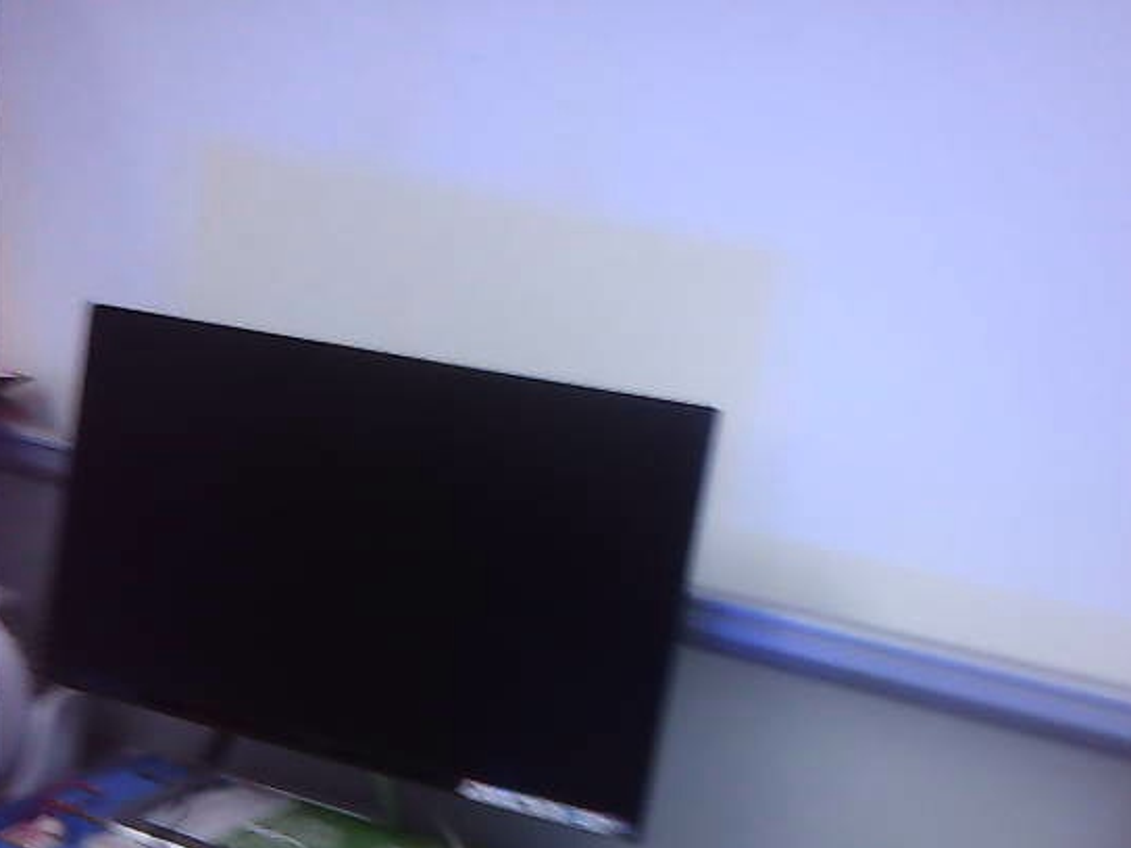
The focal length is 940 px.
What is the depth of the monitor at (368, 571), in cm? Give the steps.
Actual size ≈ 31.5 cm
Endpoints: (337, 760), (405, 357)
Size in pixels = √((405 - 337)² + (760 - 357)²) = 409 px
Depth = focal length · actual size / size in pixels = 940 · 31.5 / 409 = 72.4 cm
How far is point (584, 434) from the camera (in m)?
0.687
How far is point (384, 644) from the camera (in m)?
0.726
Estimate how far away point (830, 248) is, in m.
0.753
